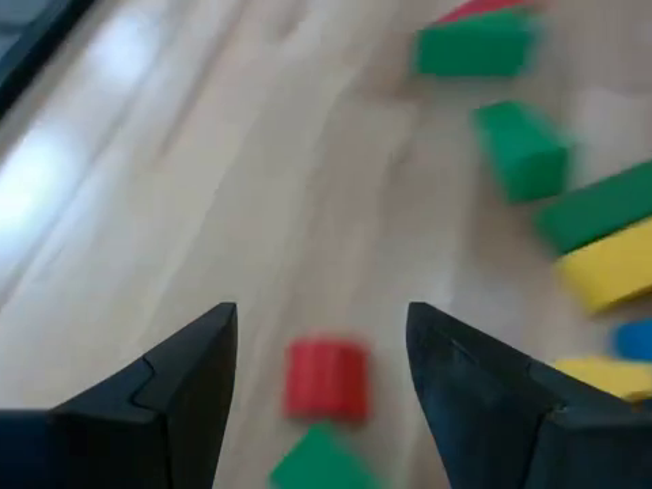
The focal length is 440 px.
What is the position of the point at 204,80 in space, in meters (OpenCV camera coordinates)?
(-0.084, -0.112, 0.296)

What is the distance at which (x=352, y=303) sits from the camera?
213mm

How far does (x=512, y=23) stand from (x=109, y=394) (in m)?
0.269

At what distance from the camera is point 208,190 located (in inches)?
9.93

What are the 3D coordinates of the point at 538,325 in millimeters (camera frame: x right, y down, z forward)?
(92, 35, 200)

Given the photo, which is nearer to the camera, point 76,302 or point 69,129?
point 76,302

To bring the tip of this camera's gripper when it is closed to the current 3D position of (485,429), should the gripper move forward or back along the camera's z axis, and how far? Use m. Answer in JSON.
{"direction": "back", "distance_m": 0.035}

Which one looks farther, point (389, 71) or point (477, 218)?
point (389, 71)

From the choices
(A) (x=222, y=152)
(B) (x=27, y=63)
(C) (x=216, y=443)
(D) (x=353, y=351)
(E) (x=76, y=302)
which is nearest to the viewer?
(C) (x=216, y=443)

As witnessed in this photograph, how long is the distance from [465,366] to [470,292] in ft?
0.445

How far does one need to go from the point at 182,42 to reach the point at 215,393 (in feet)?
1.012

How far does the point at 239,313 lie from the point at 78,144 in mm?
173

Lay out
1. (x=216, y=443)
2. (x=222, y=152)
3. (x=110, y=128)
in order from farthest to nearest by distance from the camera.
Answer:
(x=110, y=128) → (x=222, y=152) → (x=216, y=443)

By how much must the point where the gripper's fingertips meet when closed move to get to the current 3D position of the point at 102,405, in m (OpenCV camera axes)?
(-0.030, 0.001, -0.054)

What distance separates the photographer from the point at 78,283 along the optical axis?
0.760ft

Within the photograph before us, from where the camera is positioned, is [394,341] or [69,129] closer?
[394,341]

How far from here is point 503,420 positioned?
0.070 meters

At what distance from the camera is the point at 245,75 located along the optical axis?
0.294 metres

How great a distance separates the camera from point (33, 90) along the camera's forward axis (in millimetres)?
313

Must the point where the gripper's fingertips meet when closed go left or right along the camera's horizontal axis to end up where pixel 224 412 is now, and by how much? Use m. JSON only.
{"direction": "left", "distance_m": 0.021}

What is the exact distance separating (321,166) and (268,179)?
3.1 centimetres

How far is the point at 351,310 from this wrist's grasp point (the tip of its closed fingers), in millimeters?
102

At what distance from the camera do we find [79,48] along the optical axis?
1.081 ft

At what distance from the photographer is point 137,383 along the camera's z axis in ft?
0.204

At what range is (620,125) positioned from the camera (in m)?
0.245

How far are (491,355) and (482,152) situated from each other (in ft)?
0.615

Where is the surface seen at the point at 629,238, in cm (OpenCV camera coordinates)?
(13.0, -0.3, 20.0)
